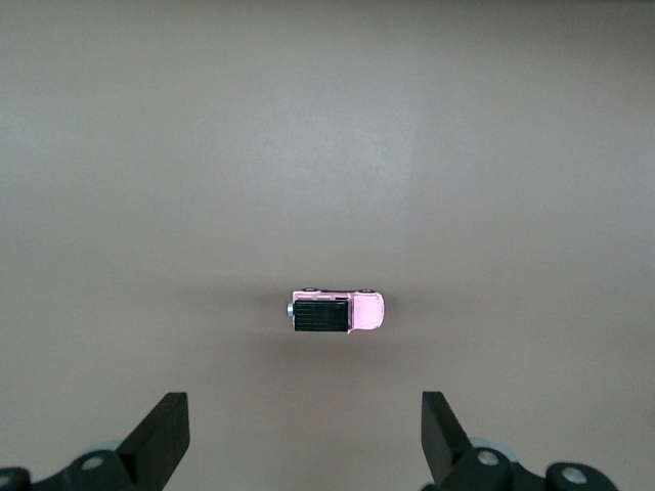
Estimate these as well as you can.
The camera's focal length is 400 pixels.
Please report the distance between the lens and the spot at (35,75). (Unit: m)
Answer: Approx. 0.54 meters
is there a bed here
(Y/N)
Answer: N
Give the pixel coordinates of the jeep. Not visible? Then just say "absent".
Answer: (336,312)
